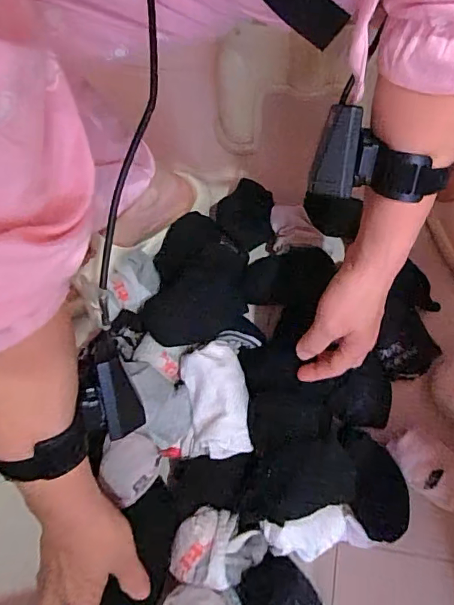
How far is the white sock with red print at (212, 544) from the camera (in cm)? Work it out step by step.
Edge pixels: (171, 550), (267, 549)
Actual size ≈ 9.1 cm
Apparent size = √((267 − 171)² + (550 − 549)²) = 96 px
Focal length ≈ 480 px
Distance = focal length × actual size ÷ apparent size = 480 × 9.1 ÷ 96 = 45.5 cm
